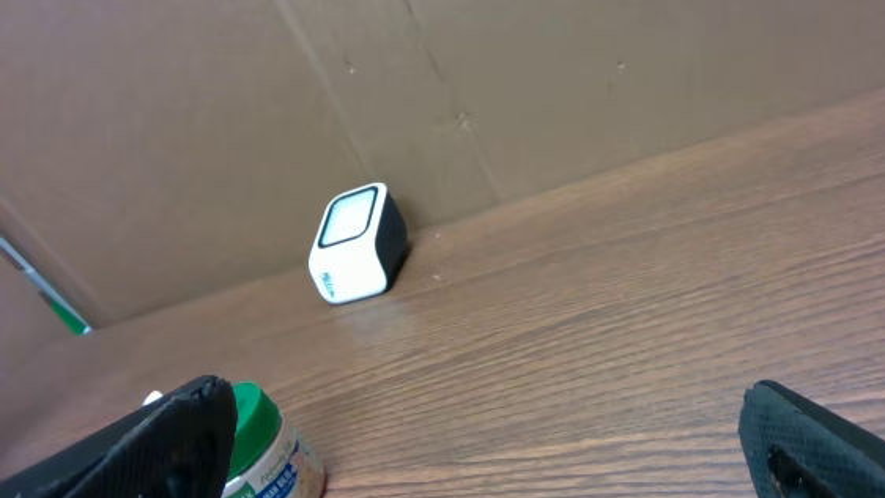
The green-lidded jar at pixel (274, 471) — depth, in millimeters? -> 310
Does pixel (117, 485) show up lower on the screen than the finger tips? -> yes
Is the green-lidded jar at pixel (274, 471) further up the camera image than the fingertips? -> no
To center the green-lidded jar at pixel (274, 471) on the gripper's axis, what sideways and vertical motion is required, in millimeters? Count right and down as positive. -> [-139, 200]
